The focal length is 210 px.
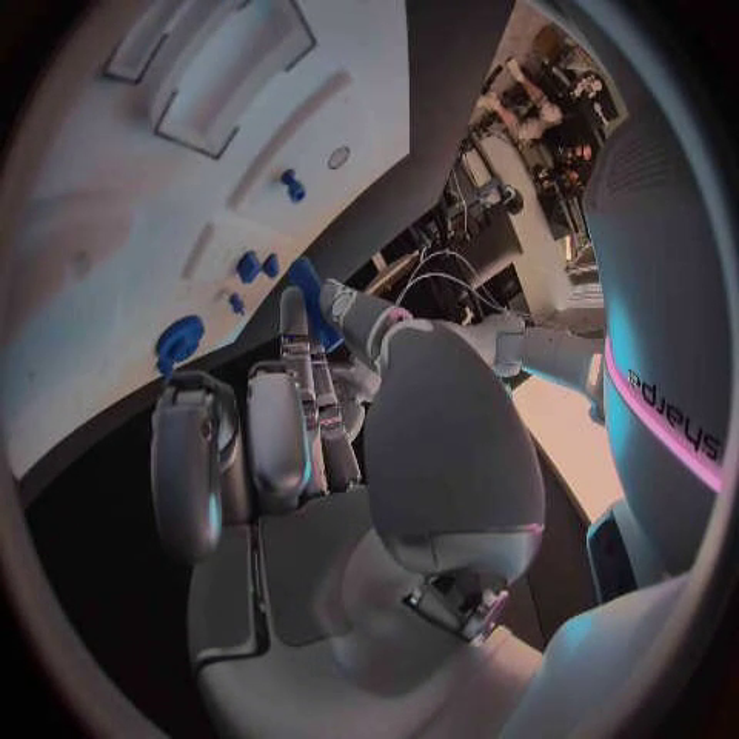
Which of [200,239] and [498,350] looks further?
[498,350]

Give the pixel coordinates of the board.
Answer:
(171,171)

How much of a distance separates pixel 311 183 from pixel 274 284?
164 millimetres

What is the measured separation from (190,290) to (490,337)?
51.2 cm

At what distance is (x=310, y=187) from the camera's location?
158mm

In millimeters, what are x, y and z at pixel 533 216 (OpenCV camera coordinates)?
(2179, -1564, 1841)

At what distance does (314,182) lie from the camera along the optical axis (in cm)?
15.6

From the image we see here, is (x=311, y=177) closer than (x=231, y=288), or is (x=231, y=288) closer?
(x=311, y=177)

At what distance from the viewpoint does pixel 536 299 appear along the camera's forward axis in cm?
223.8

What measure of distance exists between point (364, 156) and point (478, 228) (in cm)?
142.2

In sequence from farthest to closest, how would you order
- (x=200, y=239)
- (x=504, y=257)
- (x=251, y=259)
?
1. (x=504, y=257)
2. (x=251, y=259)
3. (x=200, y=239)

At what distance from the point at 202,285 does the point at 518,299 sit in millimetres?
3297

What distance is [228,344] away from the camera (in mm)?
360

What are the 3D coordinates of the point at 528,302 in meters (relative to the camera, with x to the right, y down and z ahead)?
(2.327, -0.743, 2.309)

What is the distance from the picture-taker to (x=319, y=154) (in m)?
0.13

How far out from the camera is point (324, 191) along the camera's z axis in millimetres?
179

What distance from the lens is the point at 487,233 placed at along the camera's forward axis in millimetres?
1158

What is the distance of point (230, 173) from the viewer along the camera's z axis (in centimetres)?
9.3
